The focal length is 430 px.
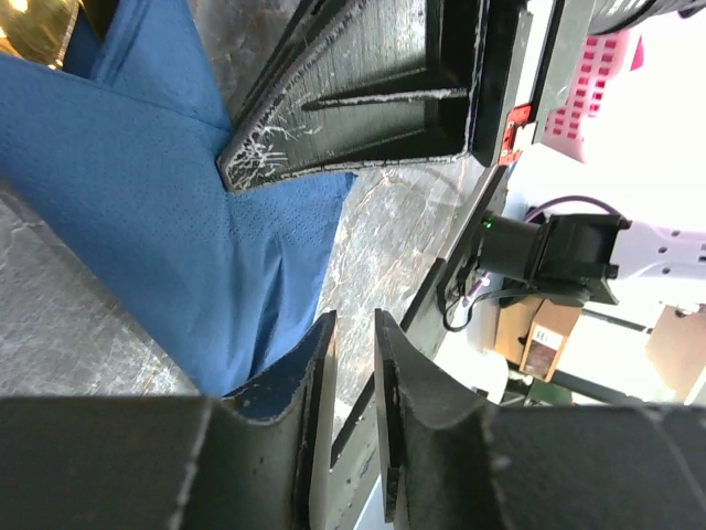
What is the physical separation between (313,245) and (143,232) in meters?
0.073

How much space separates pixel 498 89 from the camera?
121mm

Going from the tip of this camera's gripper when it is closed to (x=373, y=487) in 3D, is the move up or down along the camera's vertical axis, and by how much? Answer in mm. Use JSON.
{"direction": "down", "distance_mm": 187}

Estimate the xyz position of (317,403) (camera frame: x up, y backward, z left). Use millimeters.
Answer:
(-31, -97, 9)

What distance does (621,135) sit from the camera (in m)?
0.395

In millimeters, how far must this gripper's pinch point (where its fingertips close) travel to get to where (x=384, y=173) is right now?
132

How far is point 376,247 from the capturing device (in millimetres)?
277

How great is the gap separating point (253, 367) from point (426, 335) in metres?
0.268

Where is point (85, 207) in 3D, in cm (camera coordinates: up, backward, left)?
(1.5, -10.4, 6.7)

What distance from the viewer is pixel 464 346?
2.046 ft

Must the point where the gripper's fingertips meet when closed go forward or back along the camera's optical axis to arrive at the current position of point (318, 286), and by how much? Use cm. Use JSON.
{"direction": "forward", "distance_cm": 4.9}

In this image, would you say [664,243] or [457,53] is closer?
[457,53]

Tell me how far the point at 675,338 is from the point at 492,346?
0.455 metres

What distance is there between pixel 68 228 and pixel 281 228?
7.3 cm

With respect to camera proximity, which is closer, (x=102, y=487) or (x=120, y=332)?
(x=102, y=487)

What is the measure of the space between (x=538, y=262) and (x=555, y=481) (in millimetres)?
431

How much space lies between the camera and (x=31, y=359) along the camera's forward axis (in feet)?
0.363

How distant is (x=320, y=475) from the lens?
109 millimetres

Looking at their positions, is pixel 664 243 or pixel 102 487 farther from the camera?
pixel 664 243

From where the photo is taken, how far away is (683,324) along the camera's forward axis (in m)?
0.952

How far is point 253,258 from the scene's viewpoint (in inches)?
6.10

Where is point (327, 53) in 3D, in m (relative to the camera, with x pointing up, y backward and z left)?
(0.058, -0.118, 0.009)

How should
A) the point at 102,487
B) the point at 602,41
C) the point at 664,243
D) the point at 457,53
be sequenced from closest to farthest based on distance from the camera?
the point at 102,487 → the point at 457,53 → the point at 602,41 → the point at 664,243

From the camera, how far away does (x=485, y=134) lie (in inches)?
5.23

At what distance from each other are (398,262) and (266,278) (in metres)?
0.166

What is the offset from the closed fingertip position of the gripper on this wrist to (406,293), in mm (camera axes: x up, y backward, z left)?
(-3, -201, -40)

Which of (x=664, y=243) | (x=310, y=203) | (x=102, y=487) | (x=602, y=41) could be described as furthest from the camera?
(x=664, y=243)
